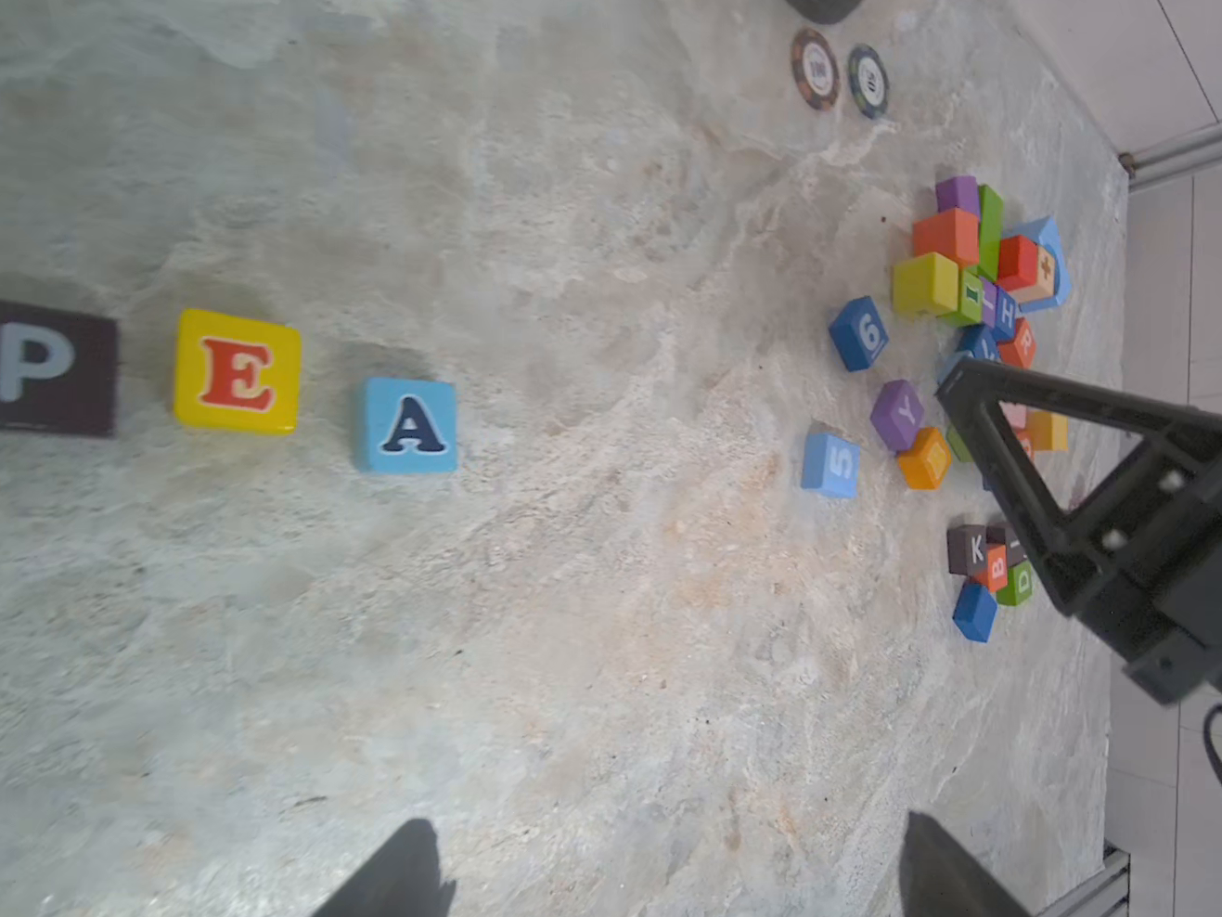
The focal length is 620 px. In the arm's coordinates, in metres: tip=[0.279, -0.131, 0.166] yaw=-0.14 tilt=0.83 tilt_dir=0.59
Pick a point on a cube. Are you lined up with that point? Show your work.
Cube: at (407, 427)
Going straight down, the gripper lands at: (391, 658)
Error right in the image ≈ -0.002 m
Error up in the image ≈ 0.072 m
Image right, in the arm's axes = (cos(yaw), sin(yaw)) = (cos(-0.14), sin(-0.14)) = (0.990, -0.140)
Image up, in the arm's axes = (-sin(yaw), cos(yaw)) = (0.140, 0.990)
Move = error right * image right + error up * image up = -0.002 * (0.990, -0.140) + 0.072 * (0.140, 0.990) = (0.008, 0.072) m
Target = tip + move = (0.279, -0.131) + (0.008, 0.072) = (0.287, -0.059) m
Length of the move = sqrt(0.008^2 + 0.072^2) = 0.072 m
Lined up (within 0.02 m)? 0.072 >= 0.02, so no
